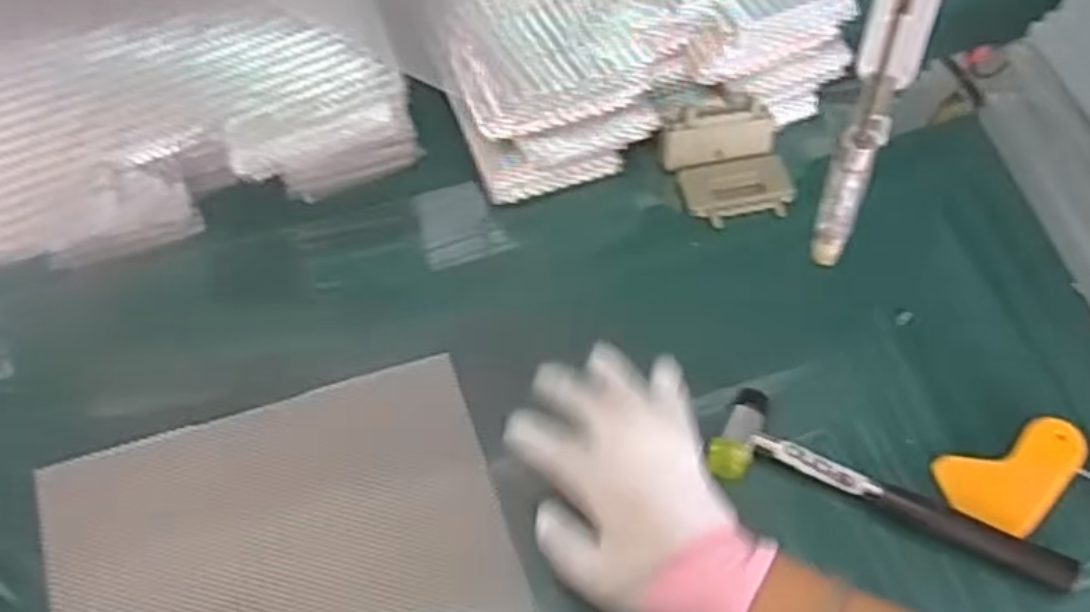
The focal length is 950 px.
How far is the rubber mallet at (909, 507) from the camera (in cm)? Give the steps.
Opposite edges: (728, 410), (1068, 593)
True size ≈ 25.5 cm
Apparent size = √((1068 − 728)² + (593 − 410)²) = 386 px
Distance = focal length × true size / apparent size = 950 × 25.5 / 386 = 62.8 cm
